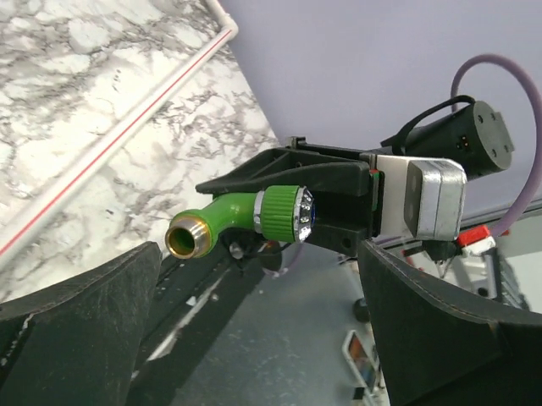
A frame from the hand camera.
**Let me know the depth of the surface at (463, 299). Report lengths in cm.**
8.2 cm or so.

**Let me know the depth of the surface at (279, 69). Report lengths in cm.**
82.3 cm or so.

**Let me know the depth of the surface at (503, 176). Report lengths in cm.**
71.1 cm or so.

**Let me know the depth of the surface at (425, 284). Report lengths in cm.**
9.4 cm or so.

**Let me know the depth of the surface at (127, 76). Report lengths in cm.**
51.6 cm or so.

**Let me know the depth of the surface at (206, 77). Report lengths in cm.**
68.8 cm or so.

